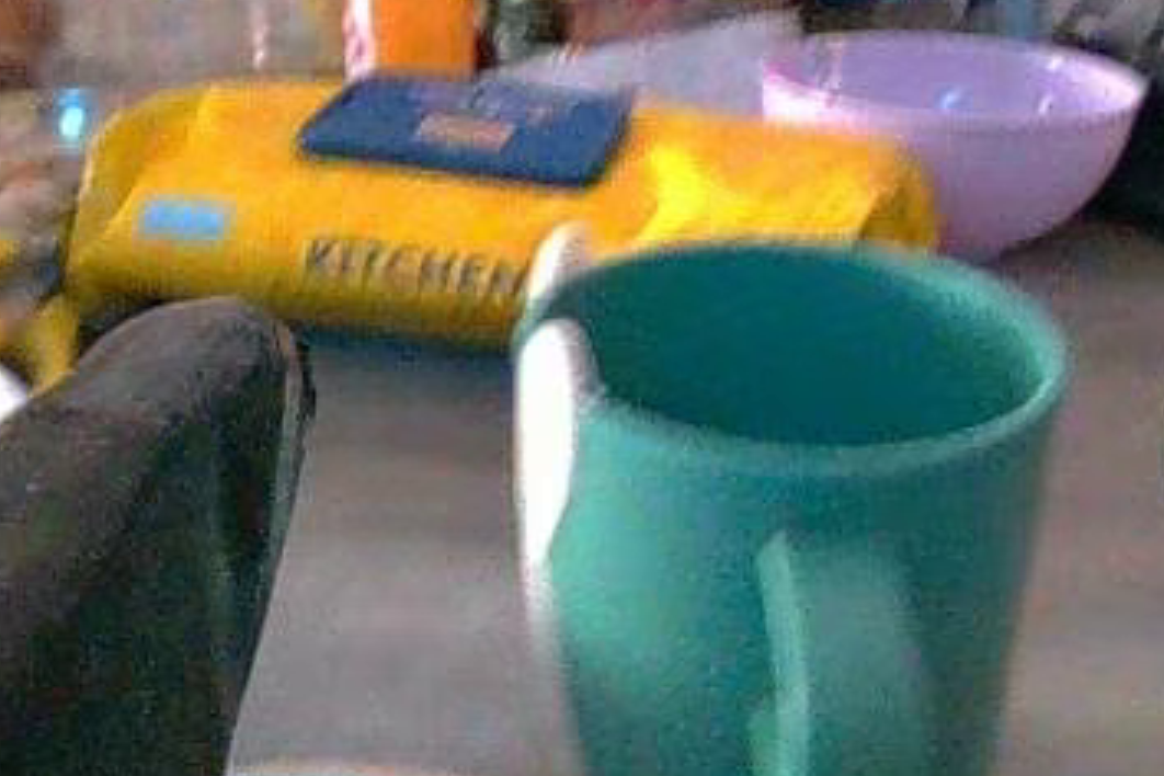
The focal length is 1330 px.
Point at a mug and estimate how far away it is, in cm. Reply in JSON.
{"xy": [774, 537], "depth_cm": 16.7}
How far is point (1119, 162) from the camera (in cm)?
51.0
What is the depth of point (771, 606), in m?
0.168
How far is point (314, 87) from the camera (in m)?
0.437
